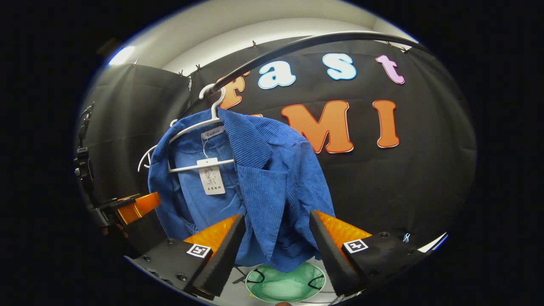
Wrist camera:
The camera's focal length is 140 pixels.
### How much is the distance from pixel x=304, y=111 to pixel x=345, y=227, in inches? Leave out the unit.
28.0

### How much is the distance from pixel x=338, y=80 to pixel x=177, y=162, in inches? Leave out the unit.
34.4

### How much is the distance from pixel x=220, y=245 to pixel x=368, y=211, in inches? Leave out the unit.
39.4

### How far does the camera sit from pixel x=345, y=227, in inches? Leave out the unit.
3.6

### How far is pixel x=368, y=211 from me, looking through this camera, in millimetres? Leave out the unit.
695

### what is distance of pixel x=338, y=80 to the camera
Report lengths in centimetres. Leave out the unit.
61.8

